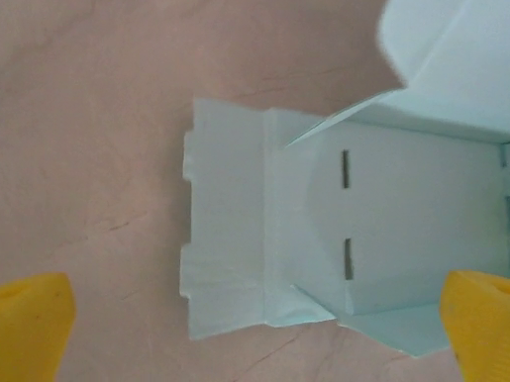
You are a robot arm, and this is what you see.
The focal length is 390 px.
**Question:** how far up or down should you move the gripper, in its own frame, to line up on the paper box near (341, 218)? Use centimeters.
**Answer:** 4.6 centimeters down

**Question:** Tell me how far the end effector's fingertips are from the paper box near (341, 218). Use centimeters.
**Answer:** 11.1 centimeters

